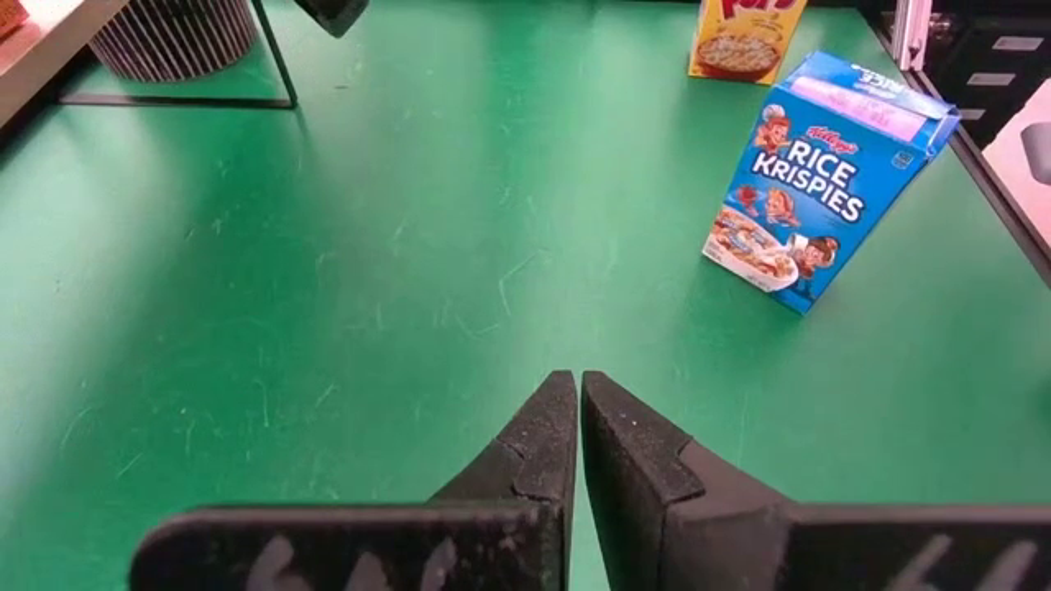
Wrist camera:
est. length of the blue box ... 125 mm.
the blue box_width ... 71 mm.
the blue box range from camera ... 253 mm.
